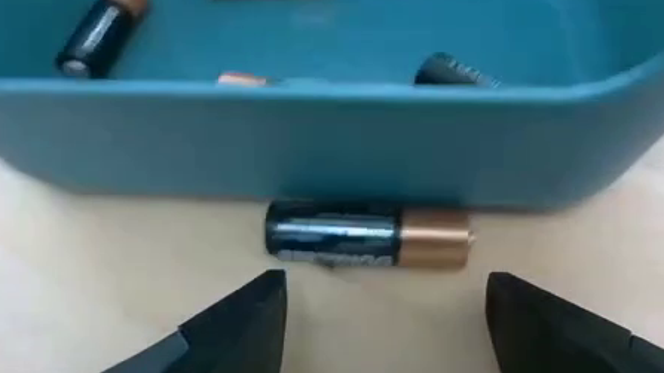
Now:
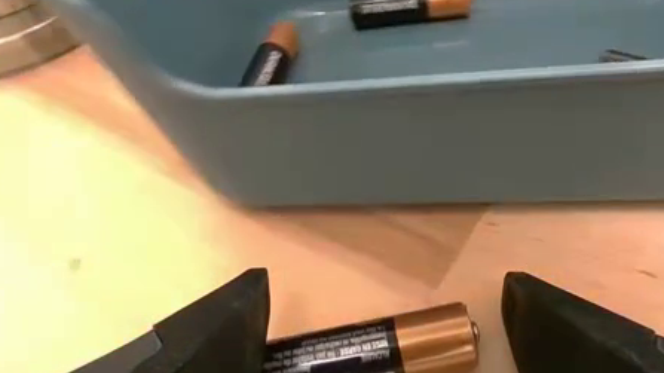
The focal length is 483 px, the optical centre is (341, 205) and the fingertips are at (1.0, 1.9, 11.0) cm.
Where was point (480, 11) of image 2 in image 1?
out of view
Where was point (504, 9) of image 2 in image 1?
out of view
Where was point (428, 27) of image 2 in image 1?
[286, 1]
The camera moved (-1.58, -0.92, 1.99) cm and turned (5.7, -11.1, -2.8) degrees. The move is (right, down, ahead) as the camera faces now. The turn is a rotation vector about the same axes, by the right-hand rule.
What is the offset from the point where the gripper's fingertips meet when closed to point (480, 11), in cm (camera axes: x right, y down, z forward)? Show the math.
Match in image 1: out of view, so can't triangulate
Estimated depth: about 18.5 cm
Right of the camera = (x - centre x) * depth / focal length = (480 - 341) * 18.5 / 483 = 5.3 cm
Down from the camera = (y - centre y) * depth / focal length = (11 - 205) * 18.5 / 483 = -7.4 cm
Offset = (right, down, depth) - fingertips = (5.3, -7.4, 18.5) - (1.0, 1.9, 11.0) = (4.3, -9.3, 7.5) cm
If I closed now, would that point be between the fingertips? no
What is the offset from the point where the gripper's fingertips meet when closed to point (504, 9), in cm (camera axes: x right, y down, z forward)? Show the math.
Match in image 1: out of view, so can't triangulate
Estimated depth: about 18.3 cm
Right of the camera = (x - centre x) * depth / focal length = (504 - 341) * 18.3 / 483 = 6.2 cm
Down from the camera = (y - centre y) * depth / focal length = (9 - 205) * 18.3 / 483 = -7.4 cm
Offset = (right, down, depth) - fingertips = (6.2, -7.4, 18.3) - (1.0, 1.9, 11.0) = (5.2, -9.3, 7.3) cm
If I closed now, would that point be between the fingertips? no
